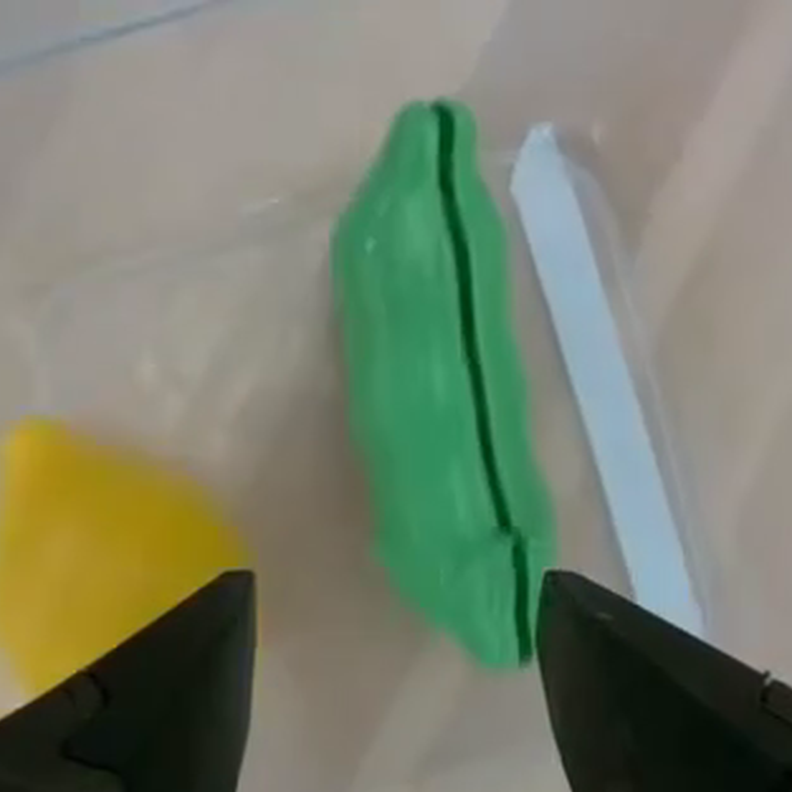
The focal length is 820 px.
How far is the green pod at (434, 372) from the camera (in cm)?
13.9
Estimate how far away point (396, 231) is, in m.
0.13
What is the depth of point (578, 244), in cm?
16.6
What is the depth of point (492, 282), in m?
0.14
